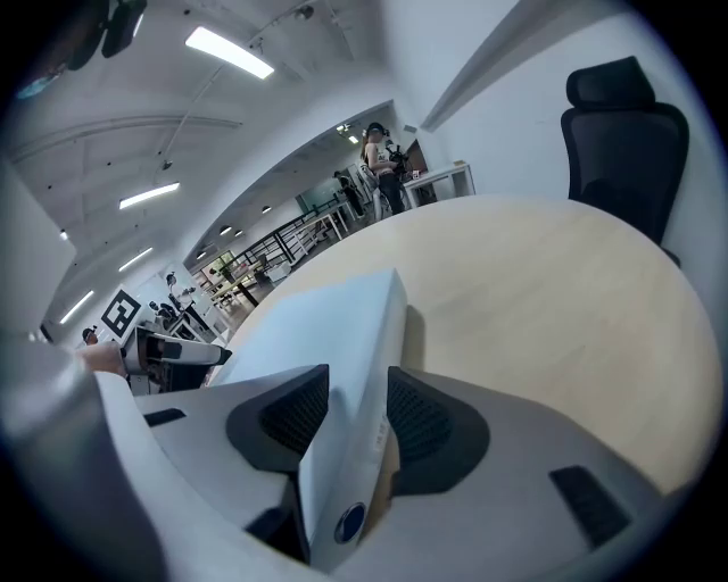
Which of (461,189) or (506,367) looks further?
(461,189)

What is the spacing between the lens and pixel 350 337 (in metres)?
0.159

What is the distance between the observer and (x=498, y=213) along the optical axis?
0.346m

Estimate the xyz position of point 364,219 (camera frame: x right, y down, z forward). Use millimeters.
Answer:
(187, -1993, 5050)

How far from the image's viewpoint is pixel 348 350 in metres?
0.149

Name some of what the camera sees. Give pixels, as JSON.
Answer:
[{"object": "small blue disc", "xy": [350, 522]}, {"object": "black chair", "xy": [620, 136]}]

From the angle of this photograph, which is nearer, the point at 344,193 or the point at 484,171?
the point at 484,171

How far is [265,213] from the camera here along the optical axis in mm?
4484

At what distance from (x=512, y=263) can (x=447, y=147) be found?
2.645m

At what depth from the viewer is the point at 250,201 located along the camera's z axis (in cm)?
425.9

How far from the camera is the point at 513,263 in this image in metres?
0.209

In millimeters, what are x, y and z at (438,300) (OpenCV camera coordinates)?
(113, 22, 229)

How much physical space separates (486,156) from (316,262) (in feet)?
5.828

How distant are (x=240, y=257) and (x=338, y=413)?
6.172 metres

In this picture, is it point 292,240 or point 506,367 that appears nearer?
point 506,367

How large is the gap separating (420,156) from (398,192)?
2269 millimetres

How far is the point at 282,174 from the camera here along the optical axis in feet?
13.337

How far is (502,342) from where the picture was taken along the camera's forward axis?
13.8 cm
